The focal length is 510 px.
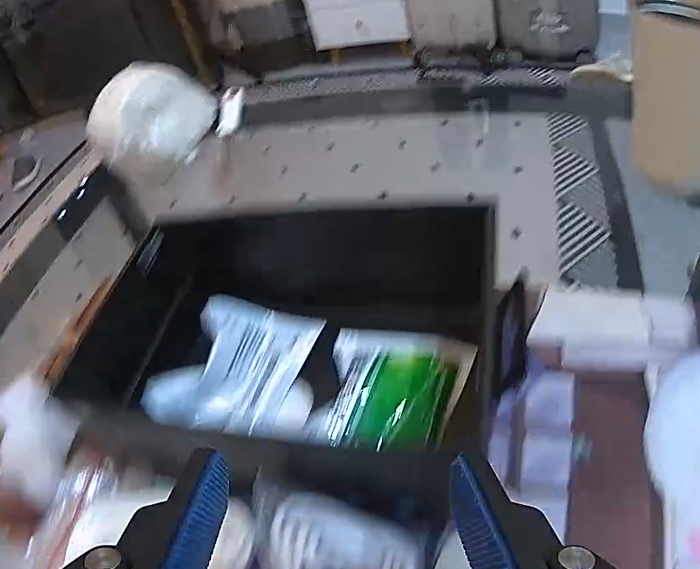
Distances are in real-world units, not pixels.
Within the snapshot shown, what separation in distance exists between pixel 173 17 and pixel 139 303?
6.831 ft

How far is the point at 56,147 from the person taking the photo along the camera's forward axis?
1989 mm

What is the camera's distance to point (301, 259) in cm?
25.0

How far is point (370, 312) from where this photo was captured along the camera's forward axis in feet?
0.859

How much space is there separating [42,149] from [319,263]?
7.815 ft

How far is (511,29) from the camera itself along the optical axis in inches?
57.78

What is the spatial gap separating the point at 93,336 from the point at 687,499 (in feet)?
0.891

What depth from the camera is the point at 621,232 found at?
290 millimetres

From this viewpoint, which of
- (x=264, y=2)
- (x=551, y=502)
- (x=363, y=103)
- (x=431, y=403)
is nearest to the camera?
(x=551, y=502)

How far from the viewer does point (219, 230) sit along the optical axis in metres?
0.248

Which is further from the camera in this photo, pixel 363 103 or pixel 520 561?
pixel 363 103

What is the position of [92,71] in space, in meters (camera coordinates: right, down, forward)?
(-1.116, -0.965, 1.904)

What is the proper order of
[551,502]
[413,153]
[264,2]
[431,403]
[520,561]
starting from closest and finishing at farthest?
[520,561]
[551,502]
[431,403]
[413,153]
[264,2]

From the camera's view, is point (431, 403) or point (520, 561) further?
point (431, 403)

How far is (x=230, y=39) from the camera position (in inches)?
74.40

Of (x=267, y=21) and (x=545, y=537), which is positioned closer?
(x=545, y=537)

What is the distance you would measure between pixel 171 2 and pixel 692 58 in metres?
2.121

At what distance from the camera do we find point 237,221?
0.243 m

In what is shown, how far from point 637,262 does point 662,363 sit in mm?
75

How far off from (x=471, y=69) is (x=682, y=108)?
1446 millimetres

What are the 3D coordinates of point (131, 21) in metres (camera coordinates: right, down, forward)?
(-0.848, -1.067, 1.698)

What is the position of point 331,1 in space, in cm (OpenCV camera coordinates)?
(-5.8, -98.8, 157.8)

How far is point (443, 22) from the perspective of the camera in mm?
1534
